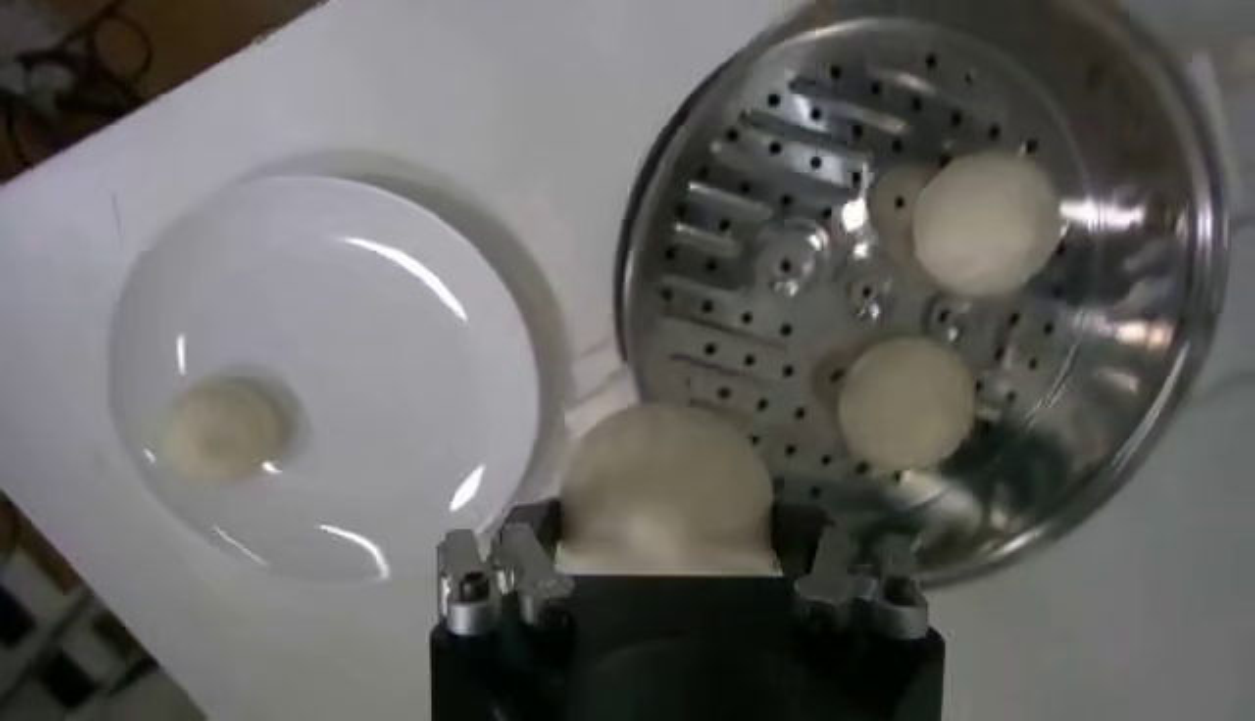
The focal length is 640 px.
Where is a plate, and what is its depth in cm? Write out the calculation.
Position in the image: (310, 288)
Edge pixels: (110, 378), (538, 378)
Apparent span = 538 − 110 = 428 px
Physical span ≈ 32.4 cm
Depth = focal length × physical span / apparent span = 640 × 32.4 / 428 = 48.4 cm
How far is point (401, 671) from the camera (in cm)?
57.4
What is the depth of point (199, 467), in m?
0.474
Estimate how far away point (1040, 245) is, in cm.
33.1
